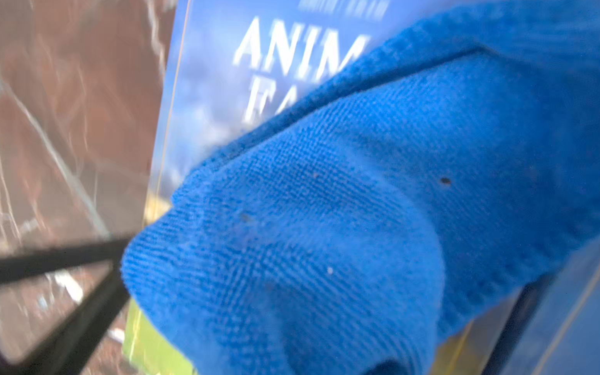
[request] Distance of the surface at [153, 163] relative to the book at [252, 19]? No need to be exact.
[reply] It's about 8cm.
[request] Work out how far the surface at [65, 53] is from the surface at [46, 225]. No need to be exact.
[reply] That's roughly 11cm.
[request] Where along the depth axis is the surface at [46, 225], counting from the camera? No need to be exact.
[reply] Roughly 18cm from the viewpoint.
